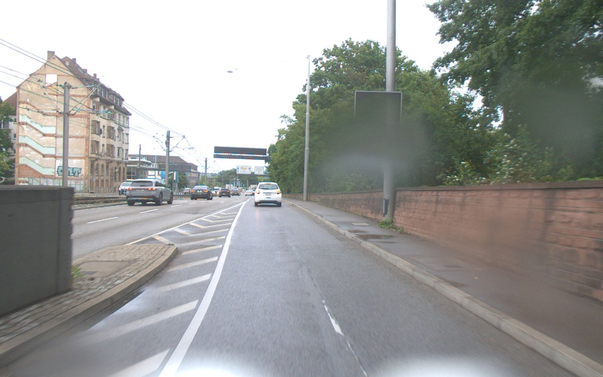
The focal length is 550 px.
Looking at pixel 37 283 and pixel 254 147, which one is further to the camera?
pixel 254 147

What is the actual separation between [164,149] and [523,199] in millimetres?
64757

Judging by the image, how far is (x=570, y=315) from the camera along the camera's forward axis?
5.94m

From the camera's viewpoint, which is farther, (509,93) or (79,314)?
(509,93)

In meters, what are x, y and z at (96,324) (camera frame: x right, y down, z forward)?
(-2.30, 1.45, 6.24)

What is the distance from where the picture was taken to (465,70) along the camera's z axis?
20203 millimetres

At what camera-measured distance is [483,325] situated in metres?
6.04

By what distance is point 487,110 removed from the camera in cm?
2276

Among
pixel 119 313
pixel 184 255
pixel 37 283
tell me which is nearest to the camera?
pixel 37 283

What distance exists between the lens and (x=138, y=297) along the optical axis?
7615 millimetres

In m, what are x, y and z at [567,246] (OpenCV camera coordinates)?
(3.64, 0.76, 7.46)

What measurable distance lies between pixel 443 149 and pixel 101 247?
1660cm

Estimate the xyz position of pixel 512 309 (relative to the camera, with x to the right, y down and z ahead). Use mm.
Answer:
(2387, 1307, 6170)

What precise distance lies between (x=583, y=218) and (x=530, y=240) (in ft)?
4.93

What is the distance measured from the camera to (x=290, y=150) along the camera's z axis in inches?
2324

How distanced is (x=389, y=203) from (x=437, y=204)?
4.28 metres

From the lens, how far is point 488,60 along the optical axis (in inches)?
743

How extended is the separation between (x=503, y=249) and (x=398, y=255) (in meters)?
2.06

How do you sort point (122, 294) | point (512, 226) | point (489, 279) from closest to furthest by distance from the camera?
point (122, 294)
point (489, 279)
point (512, 226)

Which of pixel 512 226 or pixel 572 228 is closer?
pixel 572 228

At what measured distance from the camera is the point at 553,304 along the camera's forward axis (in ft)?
21.1

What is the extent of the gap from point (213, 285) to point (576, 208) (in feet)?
17.1

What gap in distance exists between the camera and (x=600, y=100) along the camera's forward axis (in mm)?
12782
